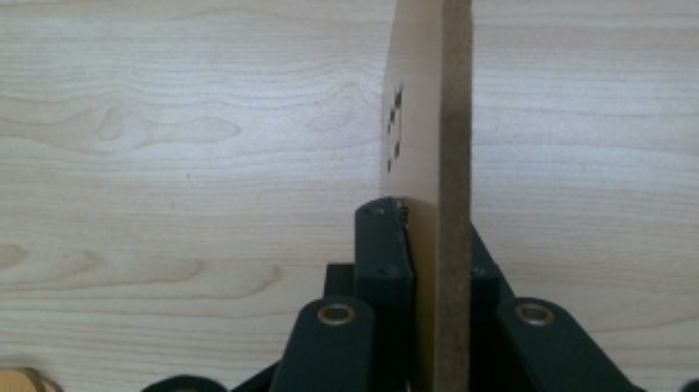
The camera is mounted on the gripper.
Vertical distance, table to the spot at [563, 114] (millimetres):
0
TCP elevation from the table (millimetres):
79
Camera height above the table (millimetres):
192
